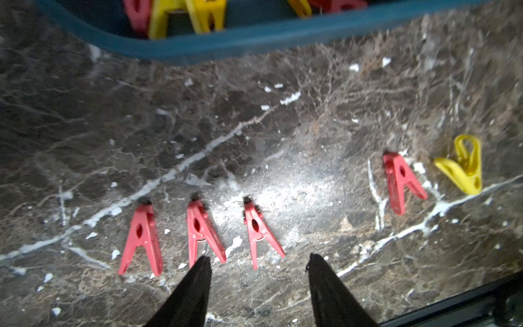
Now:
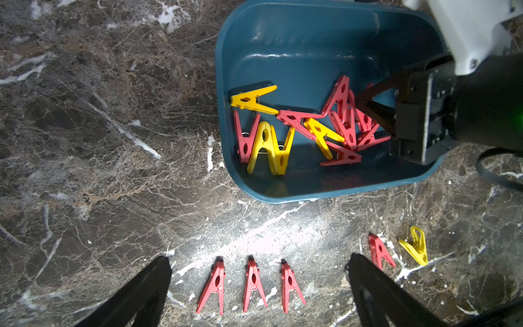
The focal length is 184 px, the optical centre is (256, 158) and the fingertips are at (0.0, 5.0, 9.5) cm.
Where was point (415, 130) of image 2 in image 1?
out of view
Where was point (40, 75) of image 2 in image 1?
out of view
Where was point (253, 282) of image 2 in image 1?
[197, 230]
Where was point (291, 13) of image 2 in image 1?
out of view
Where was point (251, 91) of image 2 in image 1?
out of view
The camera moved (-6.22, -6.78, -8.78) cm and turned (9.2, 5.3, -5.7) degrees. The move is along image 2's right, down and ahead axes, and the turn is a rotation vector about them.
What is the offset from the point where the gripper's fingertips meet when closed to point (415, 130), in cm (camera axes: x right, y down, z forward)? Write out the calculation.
In image 1: out of view, so can't triangulate
Depth ≈ 13.7 cm
Right of the camera ≈ 11.9 cm
Down from the camera ≈ -1.9 cm
Offset = (right, down, depth) - fingertips = (11.9, -1.9, 13.7) - (0.0, 5.0, 9.5) = (11.9, -6.9, 4.2) cm
Between the fingers? no
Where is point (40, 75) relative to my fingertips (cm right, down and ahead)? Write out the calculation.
In image 1: out of view, so can't triangulate
Depth ≈ 17.7 cm
Right of the camera ≈ -20.9 cm
Down from the camera ≈ -7.5 cm
Offset = (right, down, depth) - fingertips = (-20.9, -7.5, 17.7) - (0.0, 5.0, 9.5) = (-20.9, -12.5, 8.2) cm
Between the fingers? no
